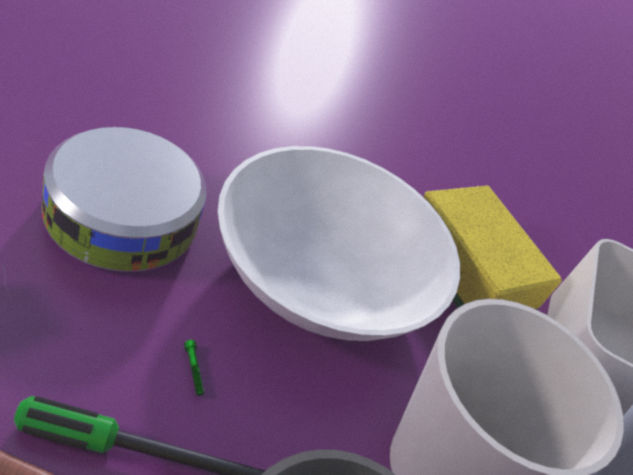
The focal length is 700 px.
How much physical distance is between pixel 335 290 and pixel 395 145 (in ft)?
0.565

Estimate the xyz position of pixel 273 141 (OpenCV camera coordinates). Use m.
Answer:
(-0.030, -0.068, 0.491)

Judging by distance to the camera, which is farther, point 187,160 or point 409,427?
point 187,160

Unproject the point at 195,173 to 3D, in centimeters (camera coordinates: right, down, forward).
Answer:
(-6.7, -3.6, 39.0)

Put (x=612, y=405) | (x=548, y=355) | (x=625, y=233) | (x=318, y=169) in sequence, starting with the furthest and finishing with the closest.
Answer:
(x=625, y=233) > (x=318, y=169) > (x=548, y=355) > (x=612, y=405)

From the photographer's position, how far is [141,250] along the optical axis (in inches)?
14.09

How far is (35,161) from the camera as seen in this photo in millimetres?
407

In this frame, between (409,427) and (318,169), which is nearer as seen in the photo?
(409,427)

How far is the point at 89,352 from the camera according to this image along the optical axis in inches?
13.09

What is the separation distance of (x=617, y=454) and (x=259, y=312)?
188mm

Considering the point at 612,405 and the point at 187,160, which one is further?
the point at 187,160

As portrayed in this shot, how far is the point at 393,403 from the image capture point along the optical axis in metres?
0.368

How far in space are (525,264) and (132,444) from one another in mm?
253

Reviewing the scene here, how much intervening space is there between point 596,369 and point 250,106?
306mm

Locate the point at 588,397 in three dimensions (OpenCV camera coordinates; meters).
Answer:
(0.122, 0.072, 0.314)

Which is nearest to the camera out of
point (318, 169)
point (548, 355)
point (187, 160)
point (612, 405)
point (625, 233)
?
point (612, 405)

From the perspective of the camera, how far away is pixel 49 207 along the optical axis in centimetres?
35.7

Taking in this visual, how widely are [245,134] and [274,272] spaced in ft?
0.424

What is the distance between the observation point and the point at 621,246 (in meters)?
0.442

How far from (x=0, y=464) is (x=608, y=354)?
295mm

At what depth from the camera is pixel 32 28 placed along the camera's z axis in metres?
0.493

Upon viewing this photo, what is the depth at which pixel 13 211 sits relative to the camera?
376 millimetres

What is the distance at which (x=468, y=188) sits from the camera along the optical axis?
1.515ft
